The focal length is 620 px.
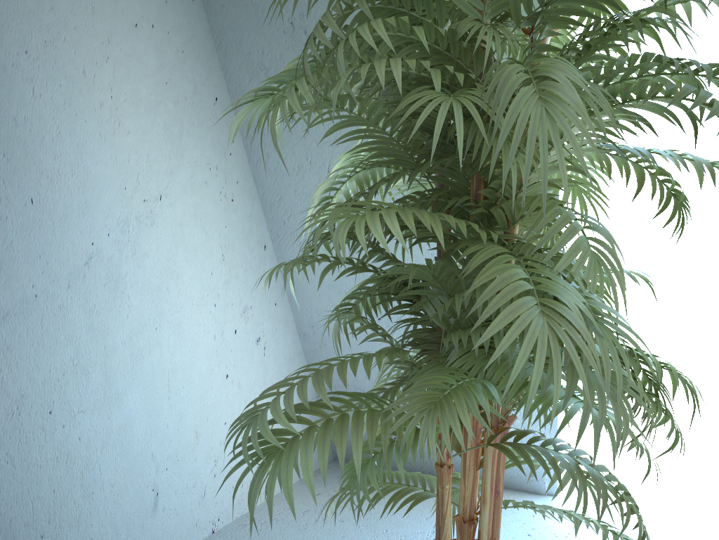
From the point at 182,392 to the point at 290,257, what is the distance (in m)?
0.75

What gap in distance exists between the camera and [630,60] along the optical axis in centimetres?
104

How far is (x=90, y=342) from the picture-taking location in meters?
1.66

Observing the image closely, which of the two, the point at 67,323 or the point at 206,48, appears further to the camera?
the point at 206,48

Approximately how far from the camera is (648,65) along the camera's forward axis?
3.28 ft

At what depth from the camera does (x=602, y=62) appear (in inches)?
40.6

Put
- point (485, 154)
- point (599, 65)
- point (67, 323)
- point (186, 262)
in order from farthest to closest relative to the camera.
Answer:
point (186, 262) > point (67, 323) > point (599, 65) > point (485, 154)

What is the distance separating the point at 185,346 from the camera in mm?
2038

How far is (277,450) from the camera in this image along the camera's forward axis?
0.86 metres

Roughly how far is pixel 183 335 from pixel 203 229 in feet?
1.18

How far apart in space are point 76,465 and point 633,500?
4.40 feet

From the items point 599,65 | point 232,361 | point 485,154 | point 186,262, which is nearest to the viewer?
point 485,154

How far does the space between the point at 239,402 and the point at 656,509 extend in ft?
6.18

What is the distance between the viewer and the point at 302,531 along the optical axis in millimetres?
2305

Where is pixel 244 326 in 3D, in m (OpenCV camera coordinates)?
(-0.44, 0.22, 2.38)

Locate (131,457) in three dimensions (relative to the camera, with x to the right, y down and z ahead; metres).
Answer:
(-0.67, 0.55, 1.83)

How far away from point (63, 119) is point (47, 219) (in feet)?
0.83

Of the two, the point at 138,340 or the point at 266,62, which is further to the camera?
the point at 266,62

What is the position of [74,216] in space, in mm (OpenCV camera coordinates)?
(-727, -135, 1586)

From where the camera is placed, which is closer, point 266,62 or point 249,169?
point 266,62

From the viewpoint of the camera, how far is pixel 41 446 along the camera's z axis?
5.00ft

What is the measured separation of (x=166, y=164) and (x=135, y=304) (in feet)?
1.43

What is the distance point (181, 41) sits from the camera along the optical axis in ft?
6.40
